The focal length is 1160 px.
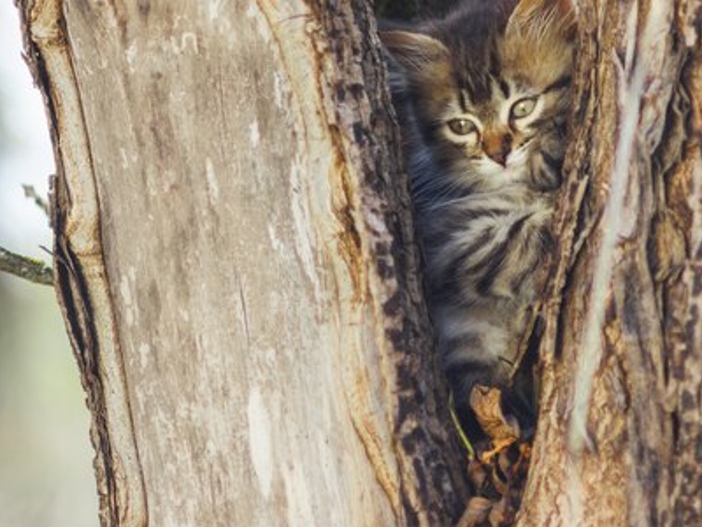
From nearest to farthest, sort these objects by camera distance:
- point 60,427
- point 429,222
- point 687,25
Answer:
point 687,25 < point 429,222 < point 60,427

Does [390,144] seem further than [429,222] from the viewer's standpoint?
No

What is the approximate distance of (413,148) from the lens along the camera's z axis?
2817 millimetres

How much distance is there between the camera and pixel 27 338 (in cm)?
963

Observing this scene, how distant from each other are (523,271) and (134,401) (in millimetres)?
821

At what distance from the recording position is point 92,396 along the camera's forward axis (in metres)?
1.88

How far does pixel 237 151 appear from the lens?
5.62 feet

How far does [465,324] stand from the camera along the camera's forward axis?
2.18 meters

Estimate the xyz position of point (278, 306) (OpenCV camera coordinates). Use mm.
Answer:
(-108, 64, 1710)

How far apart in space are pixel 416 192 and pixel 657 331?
1.21 metres

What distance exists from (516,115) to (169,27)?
3.86 ft

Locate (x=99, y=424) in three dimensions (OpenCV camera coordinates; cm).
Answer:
(-41, 26, 189)

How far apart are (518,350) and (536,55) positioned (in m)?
0.96

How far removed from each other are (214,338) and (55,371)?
12665 mm

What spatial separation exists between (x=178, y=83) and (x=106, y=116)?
0.14m

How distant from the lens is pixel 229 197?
171 cm

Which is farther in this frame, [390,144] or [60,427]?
[60,427]

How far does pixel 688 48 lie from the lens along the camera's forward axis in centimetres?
153

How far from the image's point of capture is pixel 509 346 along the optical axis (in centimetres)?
216

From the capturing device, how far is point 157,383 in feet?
5.85

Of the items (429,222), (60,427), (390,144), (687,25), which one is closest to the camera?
(687,25)

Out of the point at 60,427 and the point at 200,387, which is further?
the point at 60,427

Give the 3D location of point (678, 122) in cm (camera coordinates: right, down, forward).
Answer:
(43, -19, 154)
